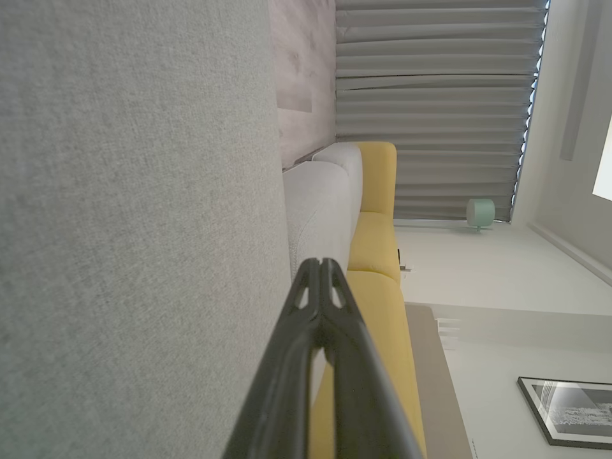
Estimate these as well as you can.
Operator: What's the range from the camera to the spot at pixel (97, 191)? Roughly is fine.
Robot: 12 centimetres
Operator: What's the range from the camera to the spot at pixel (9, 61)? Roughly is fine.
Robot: 9 centimetres
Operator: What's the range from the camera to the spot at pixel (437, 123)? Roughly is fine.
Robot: 326 centimetres
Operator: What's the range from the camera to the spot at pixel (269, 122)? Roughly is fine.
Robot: 32 centimetres
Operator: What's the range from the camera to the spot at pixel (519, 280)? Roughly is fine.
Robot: 218 centimetres
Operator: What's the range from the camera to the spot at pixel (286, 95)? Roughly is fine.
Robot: 161 centimetres
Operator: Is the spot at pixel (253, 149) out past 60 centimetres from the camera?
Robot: No
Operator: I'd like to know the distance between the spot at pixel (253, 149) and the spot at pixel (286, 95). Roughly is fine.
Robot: 147 centimetres
